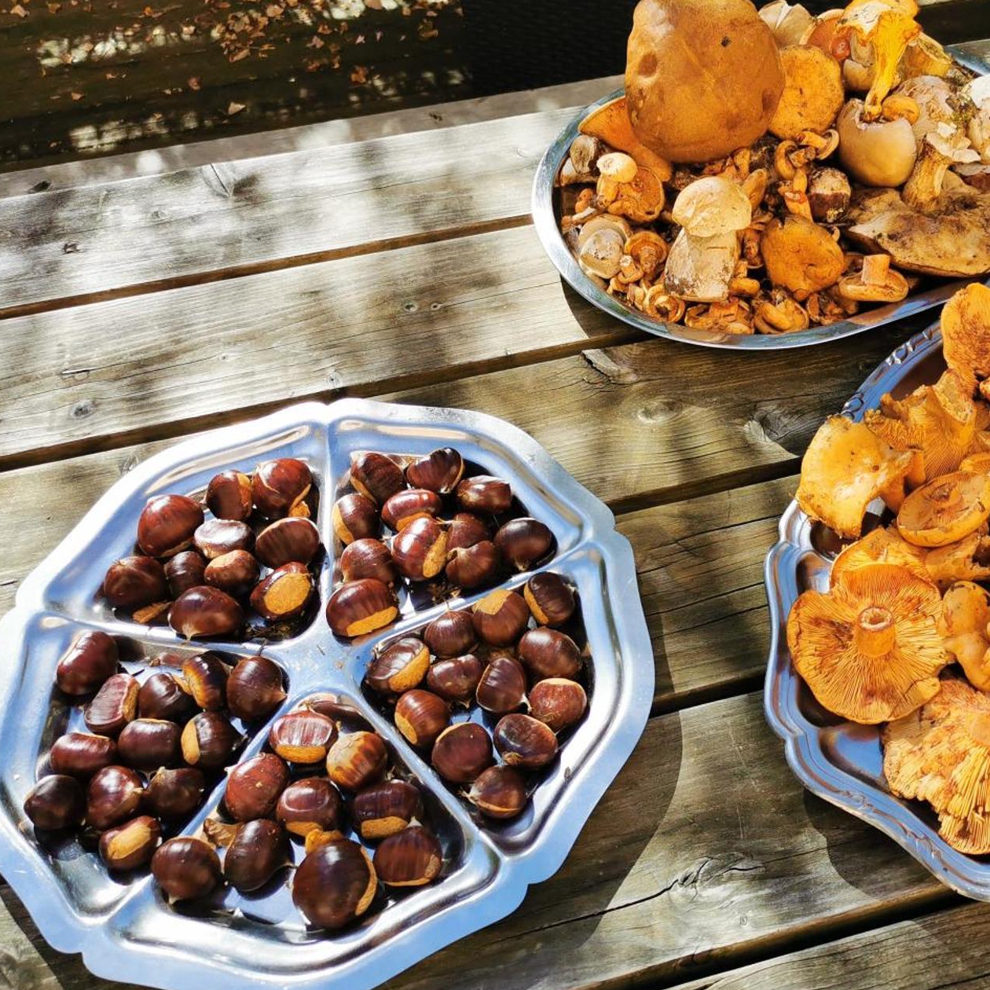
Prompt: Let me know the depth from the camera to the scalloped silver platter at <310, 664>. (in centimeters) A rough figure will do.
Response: 71 cm

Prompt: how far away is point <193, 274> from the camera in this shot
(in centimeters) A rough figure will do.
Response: 93 cm

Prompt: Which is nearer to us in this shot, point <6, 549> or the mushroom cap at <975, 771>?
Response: the mushroom cap at <975, 771>

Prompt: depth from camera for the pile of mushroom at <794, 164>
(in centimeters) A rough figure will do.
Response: 86 cm

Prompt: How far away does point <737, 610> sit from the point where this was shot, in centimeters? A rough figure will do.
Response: 77 cm

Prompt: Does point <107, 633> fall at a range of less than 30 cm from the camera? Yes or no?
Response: no

